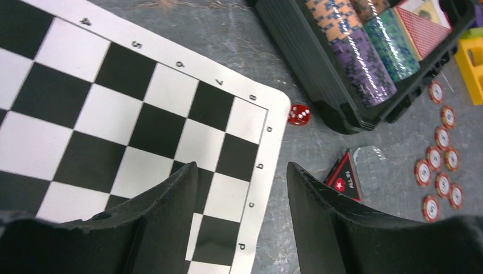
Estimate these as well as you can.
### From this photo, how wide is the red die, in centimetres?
2.1 centimeters

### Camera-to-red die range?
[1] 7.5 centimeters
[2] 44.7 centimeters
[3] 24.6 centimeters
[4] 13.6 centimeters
[3] 24.6 centimeters

